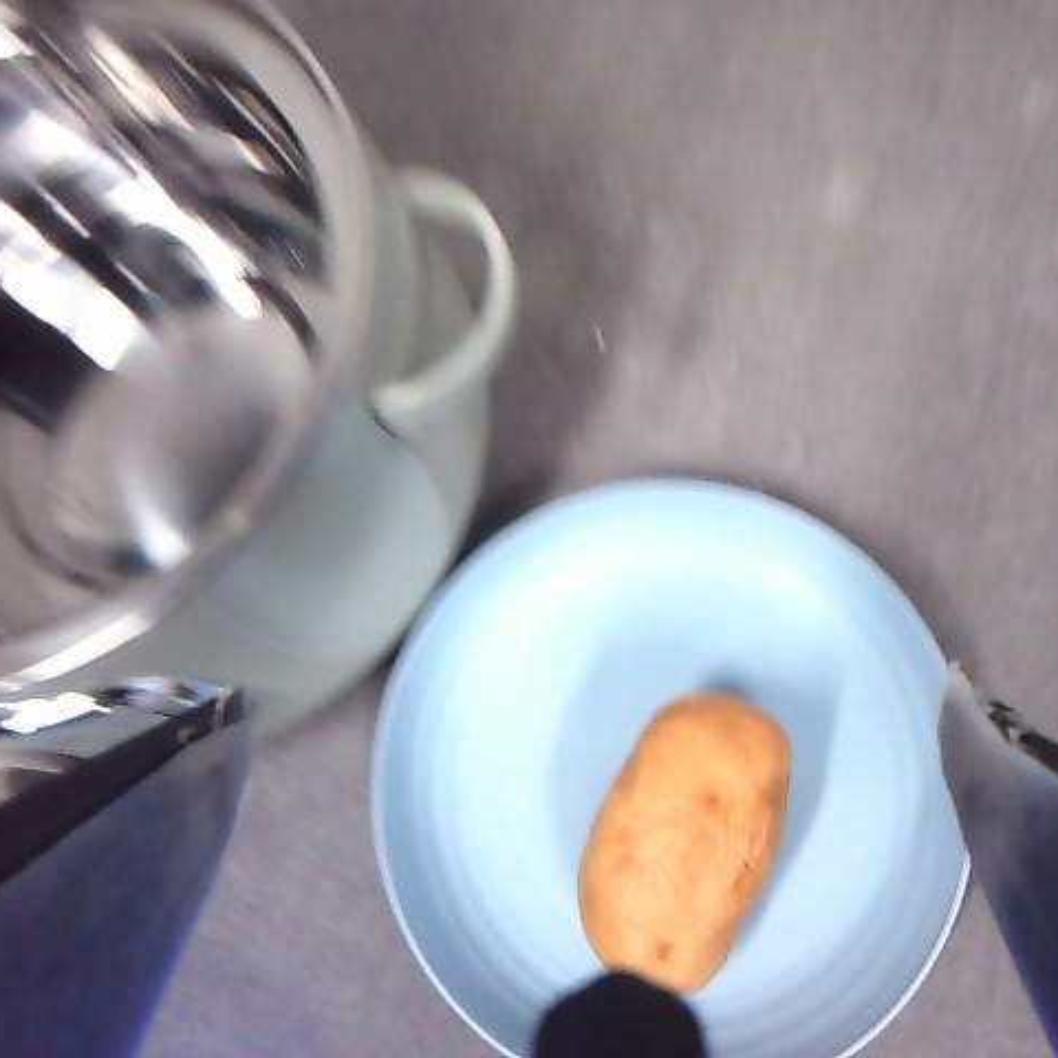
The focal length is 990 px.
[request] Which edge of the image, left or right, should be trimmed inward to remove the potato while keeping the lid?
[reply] right
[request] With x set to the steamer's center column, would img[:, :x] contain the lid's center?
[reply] yes
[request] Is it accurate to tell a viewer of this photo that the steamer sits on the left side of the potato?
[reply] yes
